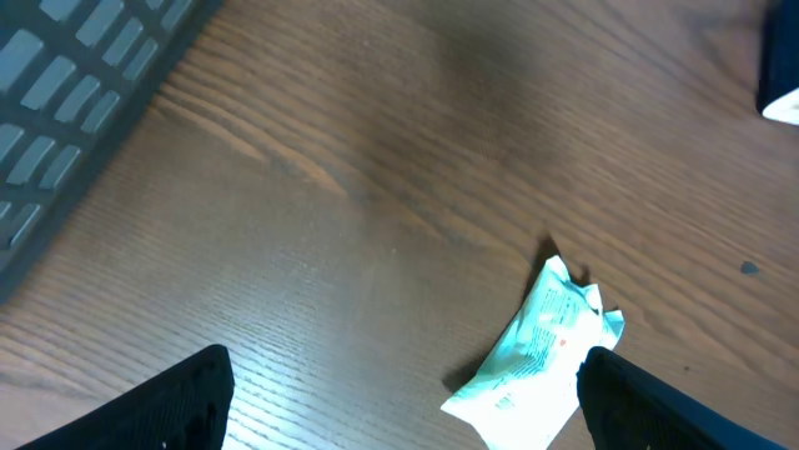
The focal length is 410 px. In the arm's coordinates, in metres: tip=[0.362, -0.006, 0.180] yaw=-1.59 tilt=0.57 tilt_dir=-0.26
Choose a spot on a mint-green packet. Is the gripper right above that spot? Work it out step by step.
Mint-green packet: at (537, 344)
Going straight down, the gripper lands at: (359, 299)
Gap right in the image ≈ 0.117 m
Gap up in the image ≈ -0.028 m
Image right, in the arm's axes = (cos(yaw), sin(yaw)) = (cos(-1.59), sin(-1.59)) = (-0.019, -1.000)
Image up, in the arm's axes = (-sin(yaw), cos(yaw)) = (1.000, -0.019)
Move = gap right × image right + gap up × image up = 0.117 × (-0.019, -1.000) + (-0.028) × (1.000, -0.019) = (-0.030, -0.116) m
Goal = tip + move = (0.362, -0.006) + (-0.030, -0.116) = (0.332, -0.122) m
Length of the move = √((-0.030)² + (-0.116)²) = 0.120 m
Lined up (within 0.02 m)? 0.120 ≥ 0.02, so no
